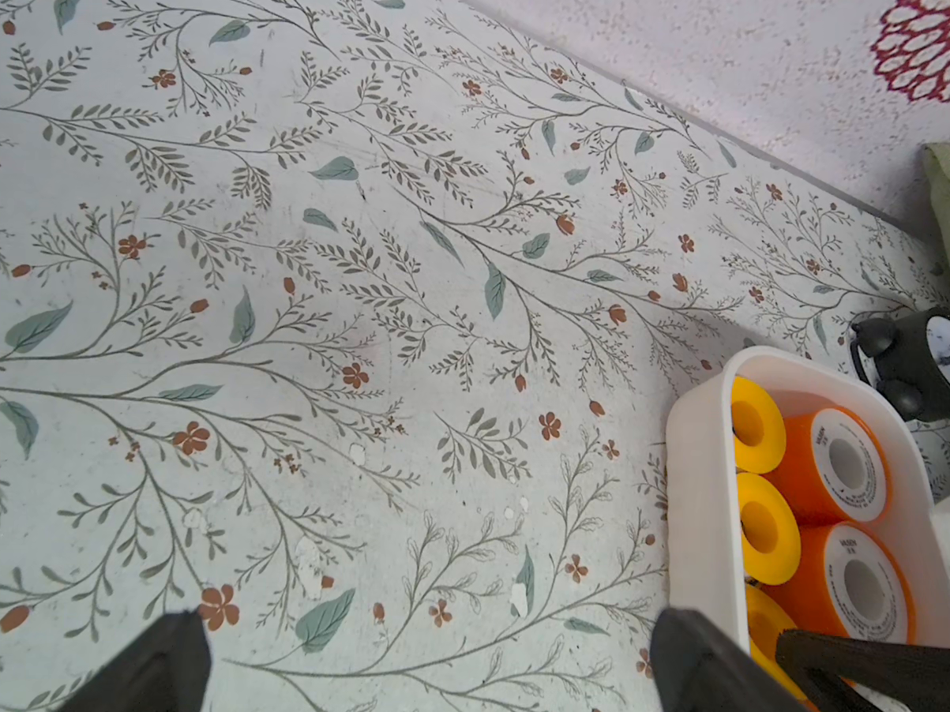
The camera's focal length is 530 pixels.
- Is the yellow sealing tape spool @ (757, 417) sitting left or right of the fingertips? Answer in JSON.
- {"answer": "right"}
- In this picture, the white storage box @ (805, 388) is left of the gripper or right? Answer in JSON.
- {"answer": "right"}
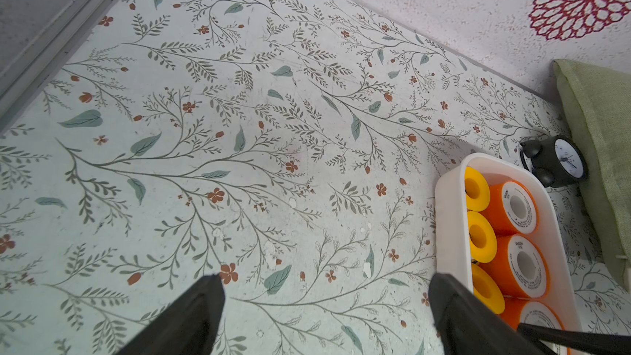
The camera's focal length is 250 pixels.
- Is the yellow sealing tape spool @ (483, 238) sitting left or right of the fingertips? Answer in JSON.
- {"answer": "right"}
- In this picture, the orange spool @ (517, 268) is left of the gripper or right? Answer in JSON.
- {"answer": "right"}
